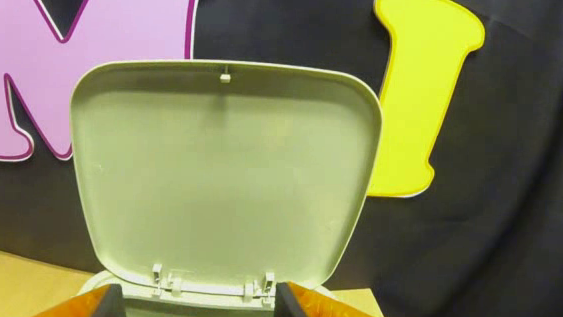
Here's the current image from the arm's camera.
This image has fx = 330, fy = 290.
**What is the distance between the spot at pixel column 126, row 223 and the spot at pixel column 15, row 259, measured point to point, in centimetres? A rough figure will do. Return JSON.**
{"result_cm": 58}

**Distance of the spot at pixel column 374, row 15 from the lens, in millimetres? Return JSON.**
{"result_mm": 312}

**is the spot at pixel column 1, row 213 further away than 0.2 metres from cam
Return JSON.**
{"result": true}

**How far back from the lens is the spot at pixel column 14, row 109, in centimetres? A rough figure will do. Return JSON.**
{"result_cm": 29}

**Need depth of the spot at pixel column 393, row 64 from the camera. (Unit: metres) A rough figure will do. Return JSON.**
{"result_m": 0.34}

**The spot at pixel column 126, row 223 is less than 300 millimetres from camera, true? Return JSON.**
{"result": true}

